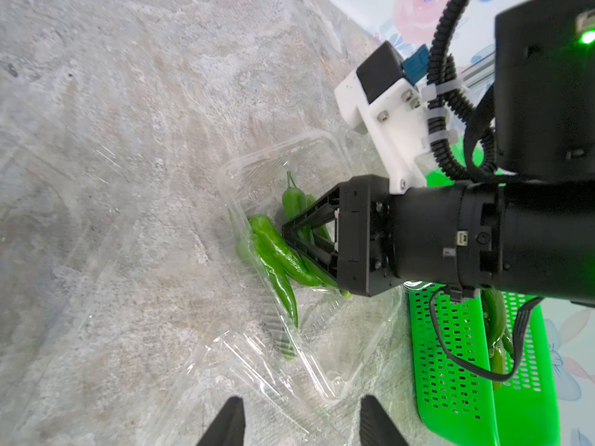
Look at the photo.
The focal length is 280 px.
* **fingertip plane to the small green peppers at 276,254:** 0.14 meters
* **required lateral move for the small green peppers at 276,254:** left
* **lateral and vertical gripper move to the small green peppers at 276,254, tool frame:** left: 0.02 meters, down: 0.02 meters
